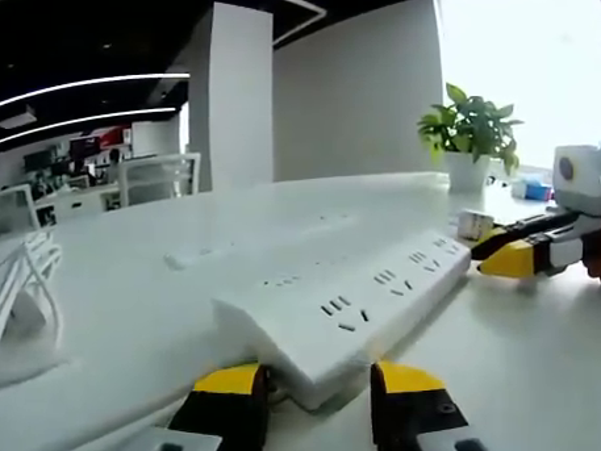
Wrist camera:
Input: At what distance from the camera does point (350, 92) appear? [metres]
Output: 2.586 metres
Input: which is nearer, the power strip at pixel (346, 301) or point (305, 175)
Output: the power strip at pixel (346, 301)
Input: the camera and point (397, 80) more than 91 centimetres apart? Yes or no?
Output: yes
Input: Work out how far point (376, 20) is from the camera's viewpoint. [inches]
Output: 84.0 inches
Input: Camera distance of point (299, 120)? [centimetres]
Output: 319.2 centimetres
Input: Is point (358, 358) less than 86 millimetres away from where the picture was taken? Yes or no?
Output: no
